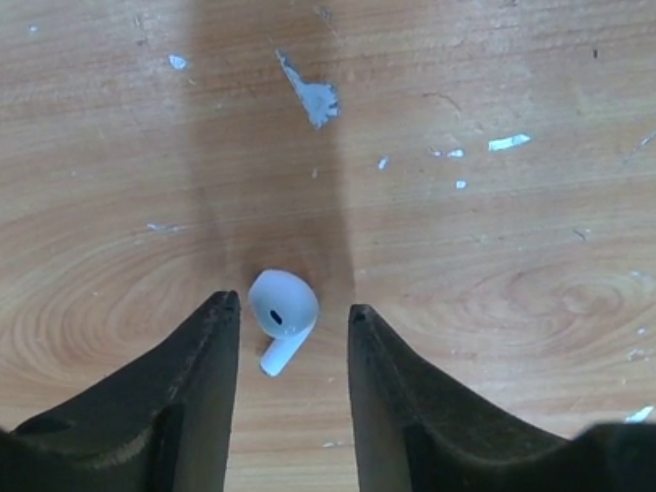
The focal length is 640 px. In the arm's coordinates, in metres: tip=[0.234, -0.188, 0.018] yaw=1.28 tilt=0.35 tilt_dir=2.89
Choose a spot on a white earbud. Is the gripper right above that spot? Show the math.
White earbud: at (284, 303)
Spot straight below the gripper: (288, 312)
Error right in the image ~ -0.002 m
Error up in the image ~ 0.003 m
Image right, in the arm's axes = (cos(yaw), sin(yaw)) = (cos(1.28), sin(1.28)) = (0.287, 0.958)
Image up, in the arm's axes = (-sin(yaw), cos(yaw)) = (-0.958, 0.287)
Move = error right * image right + error up * image up = -0.002 * (0.287, 0.958) + 0.003 * (-0.958, 0.287) = (-0.003, -0.001) m
Goal = tip + move = (0.234, -0.188) + (-0.003, -0.001) = (0.231, -0.189) m
Distance to move = sqrt((-0.003)**2 + (-0.001)**2) = 0.003 m
Lined up (within 0.02 m)? 0.003 < 0.02, so yes
